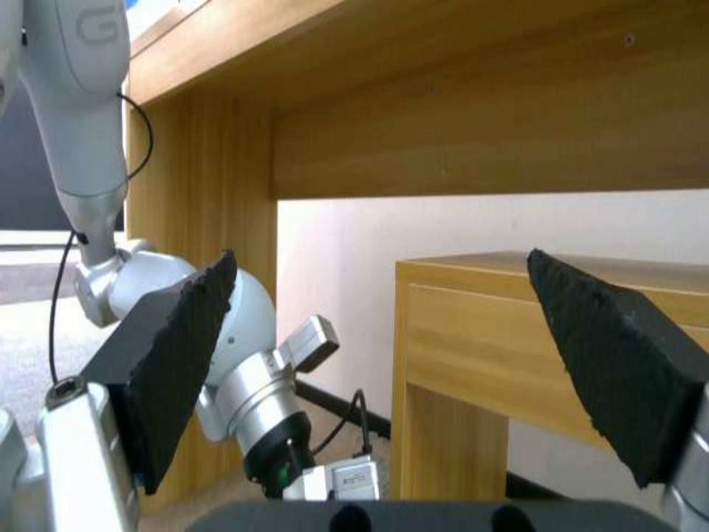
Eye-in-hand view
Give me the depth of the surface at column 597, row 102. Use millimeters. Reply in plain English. Its depth is about 532 millimeters.
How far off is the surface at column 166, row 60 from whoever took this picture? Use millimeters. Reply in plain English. I'd estimate 630 millimeters.
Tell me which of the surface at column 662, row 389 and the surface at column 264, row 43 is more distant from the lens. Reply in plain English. The surface at column 264, row 43 is farther.
